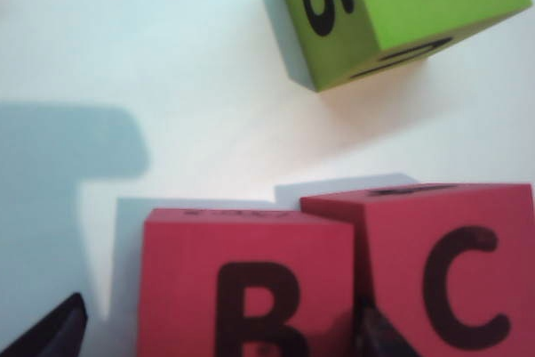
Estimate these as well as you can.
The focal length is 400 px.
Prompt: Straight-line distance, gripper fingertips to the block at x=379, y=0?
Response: ~3.5 in

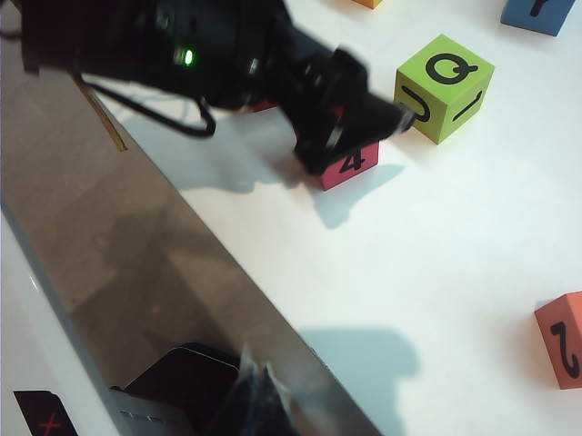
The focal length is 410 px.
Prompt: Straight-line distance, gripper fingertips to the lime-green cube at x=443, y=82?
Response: ~11.0 in

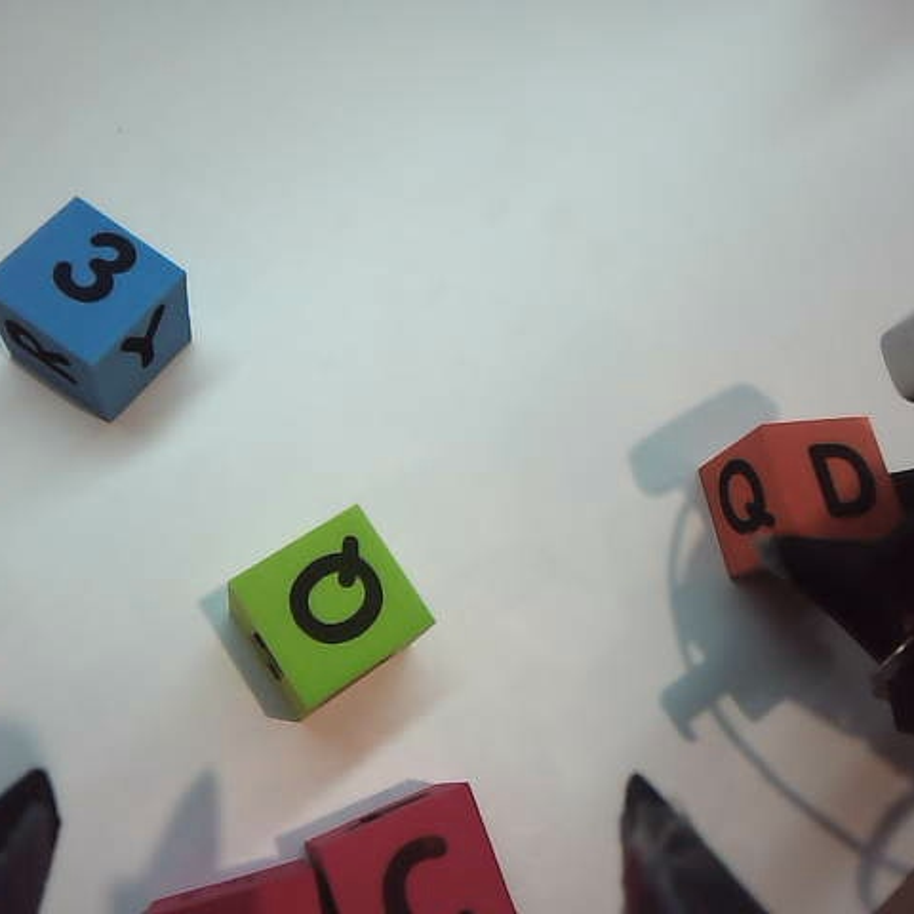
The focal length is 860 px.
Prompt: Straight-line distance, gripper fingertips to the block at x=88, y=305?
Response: ~10.1 in

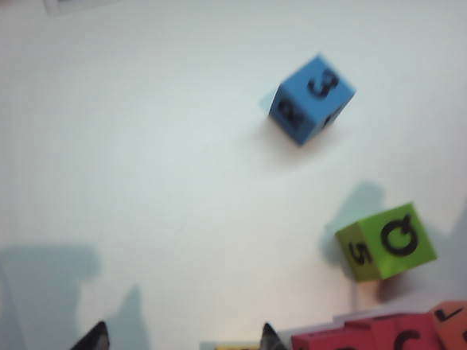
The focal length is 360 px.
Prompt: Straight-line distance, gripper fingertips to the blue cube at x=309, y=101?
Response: ~10.8 in

